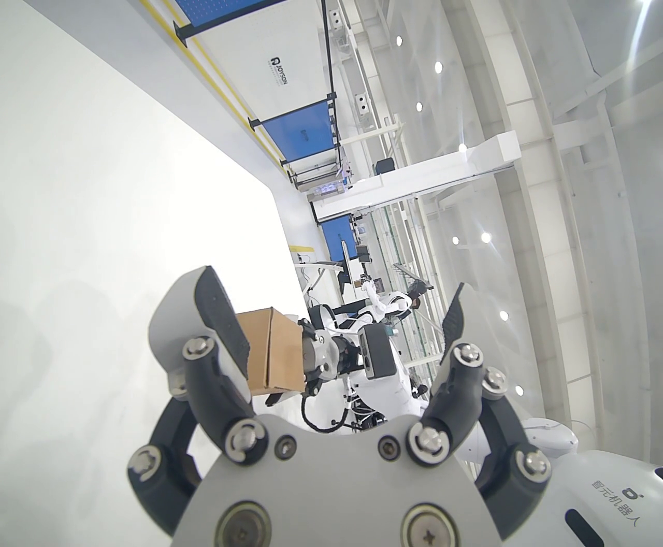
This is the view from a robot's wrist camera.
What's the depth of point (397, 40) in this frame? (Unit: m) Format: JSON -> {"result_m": 5.052}
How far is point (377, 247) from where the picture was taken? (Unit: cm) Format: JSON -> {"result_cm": 656.1}
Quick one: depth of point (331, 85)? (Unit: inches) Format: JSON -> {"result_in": 109.5}
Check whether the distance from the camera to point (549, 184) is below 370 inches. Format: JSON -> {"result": true}
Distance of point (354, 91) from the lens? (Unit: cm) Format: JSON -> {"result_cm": 544.0}
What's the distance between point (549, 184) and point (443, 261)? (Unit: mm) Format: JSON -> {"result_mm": 2684}
